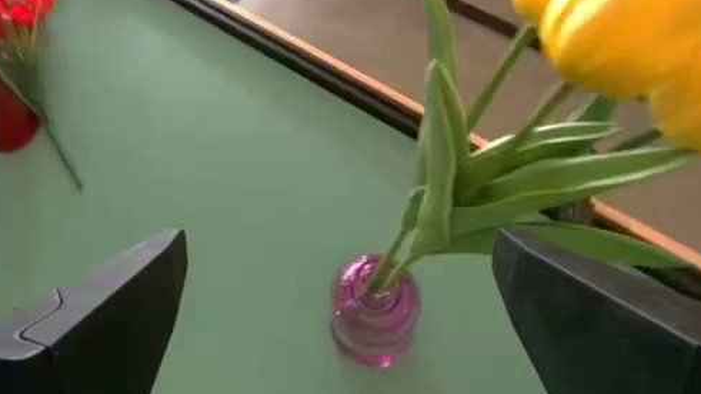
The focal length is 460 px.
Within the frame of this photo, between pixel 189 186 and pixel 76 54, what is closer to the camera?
pixel 189 186

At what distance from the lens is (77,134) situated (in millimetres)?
473

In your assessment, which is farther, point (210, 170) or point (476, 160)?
point (210, 170)

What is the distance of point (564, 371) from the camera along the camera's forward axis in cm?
8.8

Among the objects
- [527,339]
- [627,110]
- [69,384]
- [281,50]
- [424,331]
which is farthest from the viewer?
[627,110]

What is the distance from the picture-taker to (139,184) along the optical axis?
44.6 cm

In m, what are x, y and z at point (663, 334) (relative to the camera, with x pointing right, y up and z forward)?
(0.042, -0.019, 0.067)

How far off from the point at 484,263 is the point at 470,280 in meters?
0.02

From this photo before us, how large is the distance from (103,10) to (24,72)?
12.9cm

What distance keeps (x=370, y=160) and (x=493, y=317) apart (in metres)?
0.18

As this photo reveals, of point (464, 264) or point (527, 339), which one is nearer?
point (527, 339)

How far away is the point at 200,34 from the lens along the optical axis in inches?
21.08

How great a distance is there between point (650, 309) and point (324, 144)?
1.326 feet

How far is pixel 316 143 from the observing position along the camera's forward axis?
465 millimetres

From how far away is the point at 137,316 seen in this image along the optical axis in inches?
3.11

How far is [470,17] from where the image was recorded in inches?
65.48

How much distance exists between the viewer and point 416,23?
1644 mm

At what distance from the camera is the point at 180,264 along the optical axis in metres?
0.10

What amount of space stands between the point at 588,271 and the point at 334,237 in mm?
341

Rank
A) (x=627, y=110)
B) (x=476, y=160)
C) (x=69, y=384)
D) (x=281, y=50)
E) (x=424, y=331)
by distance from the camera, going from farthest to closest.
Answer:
1. (x=627, y=110)
2. (x=281, y=50)
3. (x=424, y=331)
4. (x=476, y=160)
5. (x=69, y=384)

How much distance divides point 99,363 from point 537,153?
0.512 ft

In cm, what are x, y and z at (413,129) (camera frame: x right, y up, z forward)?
(6.0, 6.7, 45.8)

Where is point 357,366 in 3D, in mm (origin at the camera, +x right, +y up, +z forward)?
(4, -132, 369)
